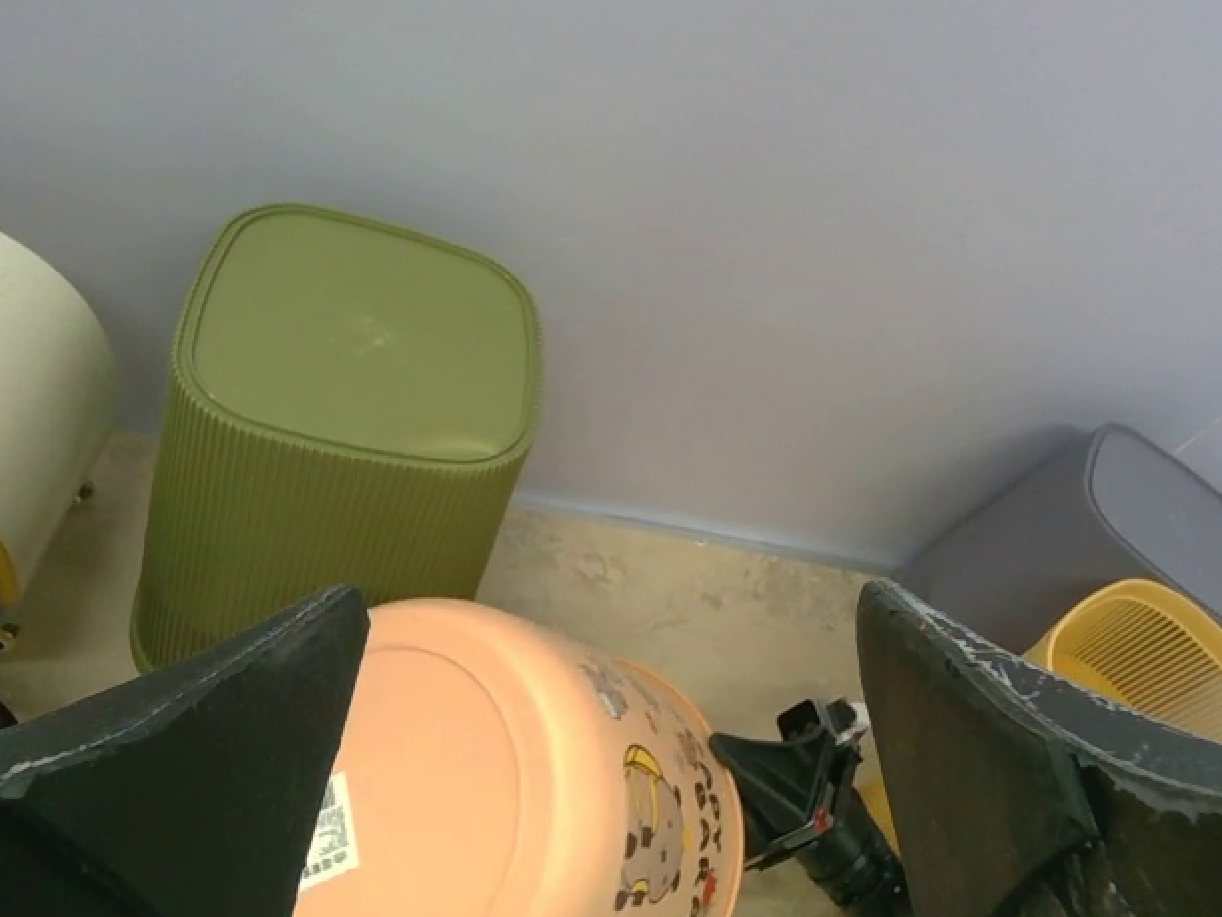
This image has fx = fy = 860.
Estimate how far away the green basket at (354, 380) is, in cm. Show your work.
True span: about 18.3 cm
Edges: (165, 429), (514, 484)
Apparent span = sqrt((514 - 165)^2 + (484 - 429)^2) = 353 px
Depth = focal length * true span / apparent span = 860 * 18.3 / 353 = 44.6 cm
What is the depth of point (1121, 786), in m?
0.07
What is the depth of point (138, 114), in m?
0.53
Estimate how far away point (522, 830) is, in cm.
36.2
